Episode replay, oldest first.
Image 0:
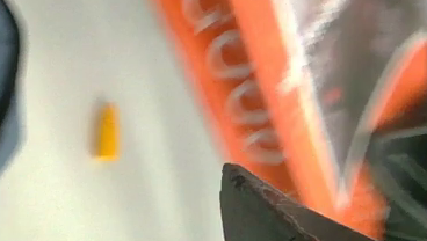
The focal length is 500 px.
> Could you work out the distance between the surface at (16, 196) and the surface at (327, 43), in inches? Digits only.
11.5
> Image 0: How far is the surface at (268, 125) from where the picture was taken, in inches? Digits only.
7.7
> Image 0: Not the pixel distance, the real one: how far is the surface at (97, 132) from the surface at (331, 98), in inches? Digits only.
12.5
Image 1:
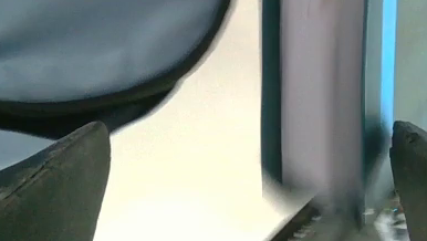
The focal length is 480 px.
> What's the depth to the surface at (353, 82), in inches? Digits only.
5.4
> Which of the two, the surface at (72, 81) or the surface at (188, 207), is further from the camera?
surface at (188, 207)
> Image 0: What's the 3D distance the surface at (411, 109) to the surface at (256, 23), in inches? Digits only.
6.9
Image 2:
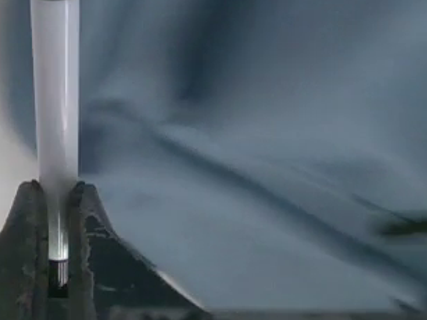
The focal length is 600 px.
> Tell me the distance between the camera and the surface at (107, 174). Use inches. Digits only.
8.1
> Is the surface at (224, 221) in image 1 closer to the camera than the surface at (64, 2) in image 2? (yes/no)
No.
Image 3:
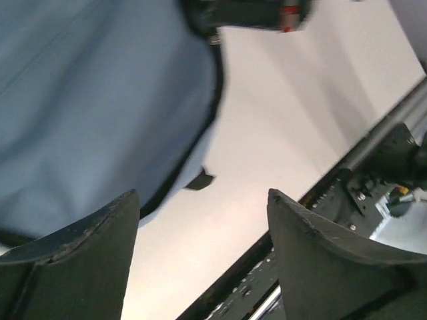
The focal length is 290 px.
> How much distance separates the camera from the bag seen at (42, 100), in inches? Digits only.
9.4
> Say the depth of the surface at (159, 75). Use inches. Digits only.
11.7
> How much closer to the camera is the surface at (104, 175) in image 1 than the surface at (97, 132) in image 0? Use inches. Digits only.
13.7
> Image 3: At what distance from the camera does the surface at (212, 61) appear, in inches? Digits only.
12.3
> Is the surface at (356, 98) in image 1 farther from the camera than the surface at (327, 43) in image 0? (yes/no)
No.
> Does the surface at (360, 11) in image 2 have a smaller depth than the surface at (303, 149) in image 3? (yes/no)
Yes.
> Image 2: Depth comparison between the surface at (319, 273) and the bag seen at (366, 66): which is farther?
surface at (319, 273)
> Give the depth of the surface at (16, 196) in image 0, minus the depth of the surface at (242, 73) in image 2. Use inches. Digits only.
8.2
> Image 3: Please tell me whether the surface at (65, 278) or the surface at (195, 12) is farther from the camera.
surface at (195, 12)
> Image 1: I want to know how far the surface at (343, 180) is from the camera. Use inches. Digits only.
5.8
